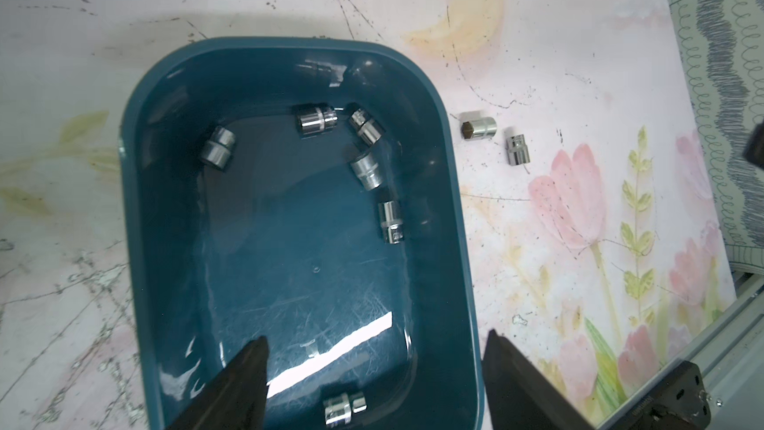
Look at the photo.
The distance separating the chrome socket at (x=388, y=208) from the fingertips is 0.132 m.
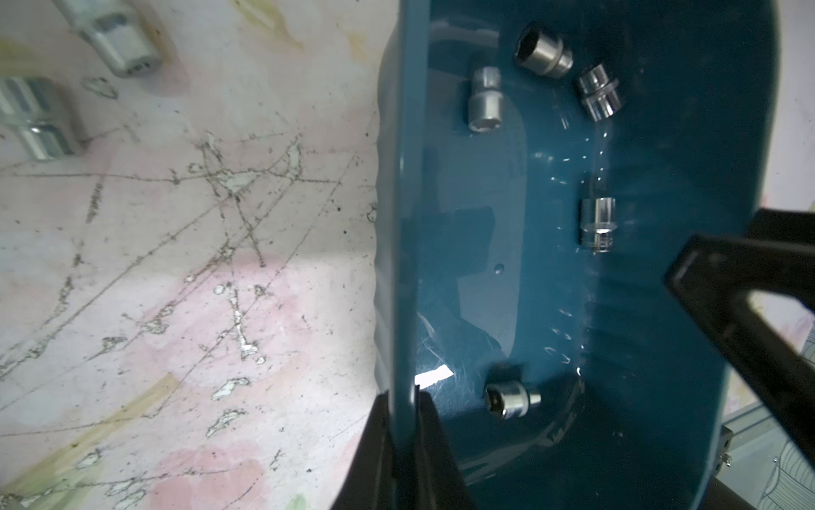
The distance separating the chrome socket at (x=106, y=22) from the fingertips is 0.148 m.
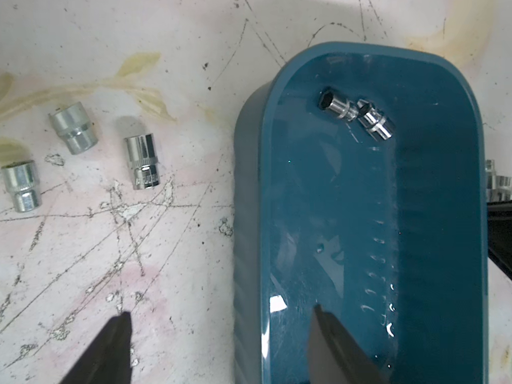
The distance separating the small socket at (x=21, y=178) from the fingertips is 0.133 m.
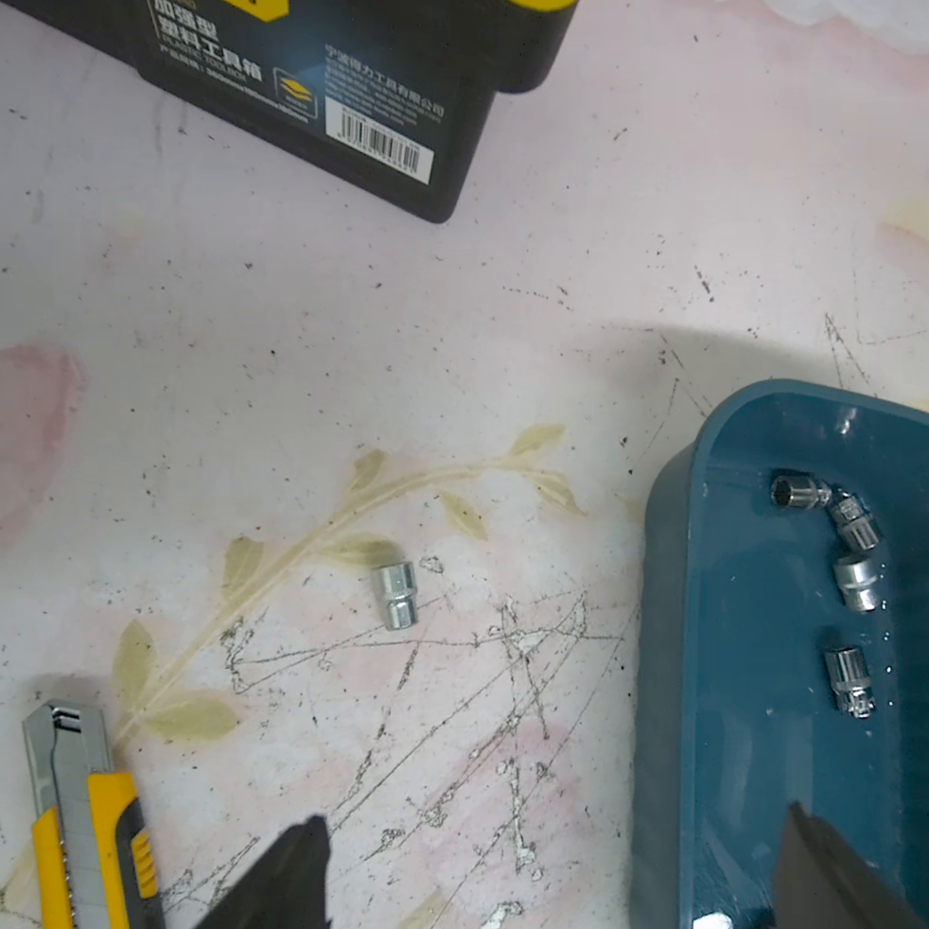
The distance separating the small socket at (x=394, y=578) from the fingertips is 0.160 m.
